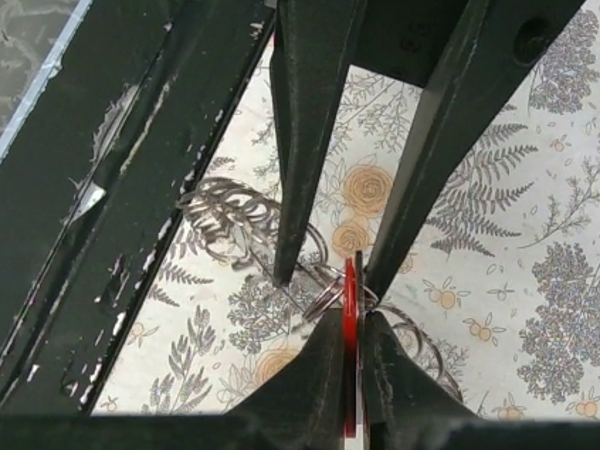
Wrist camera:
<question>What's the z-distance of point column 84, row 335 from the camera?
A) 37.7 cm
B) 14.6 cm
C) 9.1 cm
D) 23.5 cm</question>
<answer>A) 37.7 cm</answer>
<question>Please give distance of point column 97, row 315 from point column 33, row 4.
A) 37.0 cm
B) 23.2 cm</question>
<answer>B) 23.2 cm</answer>
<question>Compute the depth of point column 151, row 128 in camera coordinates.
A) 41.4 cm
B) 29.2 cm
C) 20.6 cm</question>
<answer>A) 41.4 cm</answer>
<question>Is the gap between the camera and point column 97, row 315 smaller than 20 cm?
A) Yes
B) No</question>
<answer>B) No</answer>
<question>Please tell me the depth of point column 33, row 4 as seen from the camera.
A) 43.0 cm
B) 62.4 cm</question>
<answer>A) 43.0 cm</answer>
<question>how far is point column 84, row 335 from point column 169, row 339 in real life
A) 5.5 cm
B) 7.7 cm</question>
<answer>A) 5.5 cm</answer>
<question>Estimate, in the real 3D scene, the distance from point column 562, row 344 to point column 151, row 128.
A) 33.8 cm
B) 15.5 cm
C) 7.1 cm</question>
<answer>A) 33.8 cm</answer>
